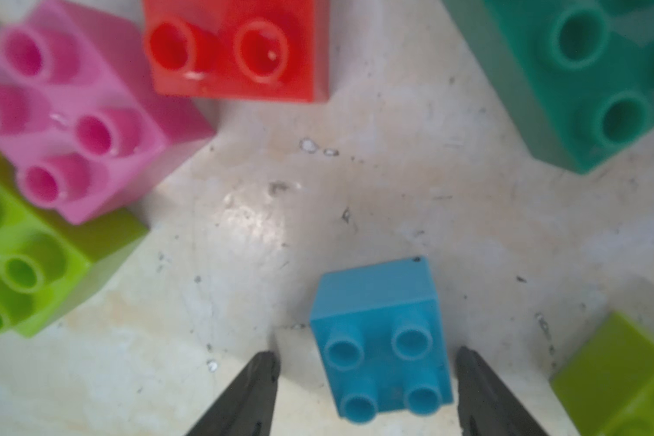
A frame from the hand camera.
After a quarter turn to the left, which edge would the lime oblong brick @ column 33, row 263 be closer to, the top or bottom?
Bottom
Which side of the gripper, right or left, faces away from the lime oblong brick @ column 33, row 263 in the camera image?
Right
